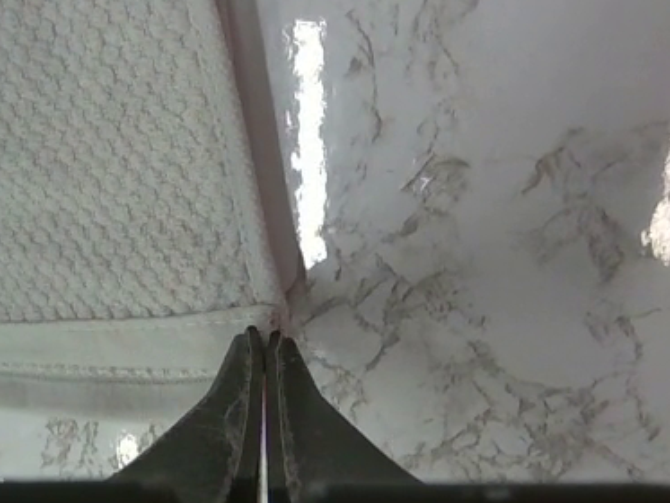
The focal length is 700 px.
Of the point at (x=532, y=99) and the point at (x=383, y=441), the more remote from the camera is the point at (x=383, y=441).
The z-distance from the camera to the point at (x=482, y=135) is 13 centimetres.
Comparing how far the point at (x=175, y=52) and the point at (x=652, y=105) are from the camera, the farther is the point at (x=175, y=52).
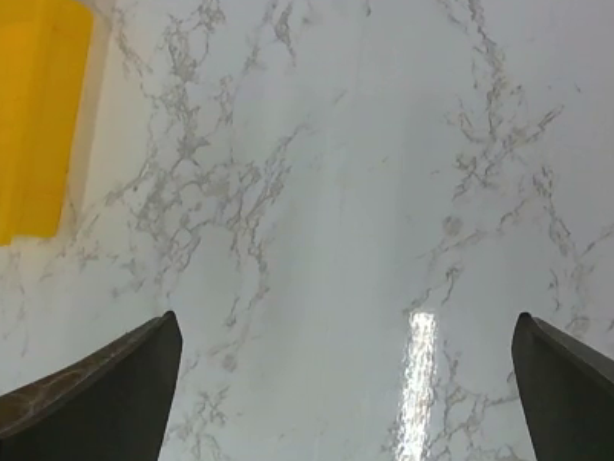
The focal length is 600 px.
Of the point at (x=58, y=225) and the point at (x=293, y=420), the more remote from the camera is the point at (x=58, y=225).
The z-distance from the camera to the point at (x=463, y=130) is 38 centimetres.
Comparing how far the point at (x=493, y=68) and the point at (x=58, y=391) are from the camera, the farther is the point at (x=493, y=68).
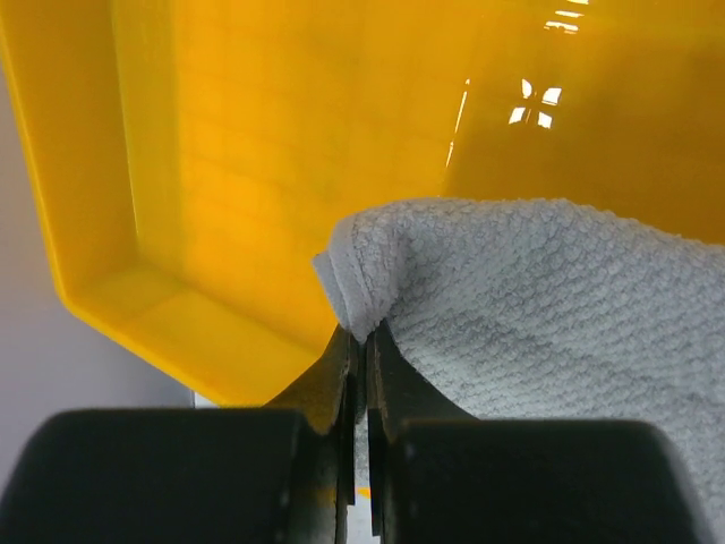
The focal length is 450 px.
Of the point at (x=5, y=245) and the point at (x=445, y=370), the more remote from the camera is the point at (x=5, y=245).
The z-distance from the camera to the point at (x=204, y=98) is 26 centimetres.
Comparing how far the point at (x=552, y=285) and the point at (x=530, y=513) are from the camera, the farther is the point at (x=552, y=285).
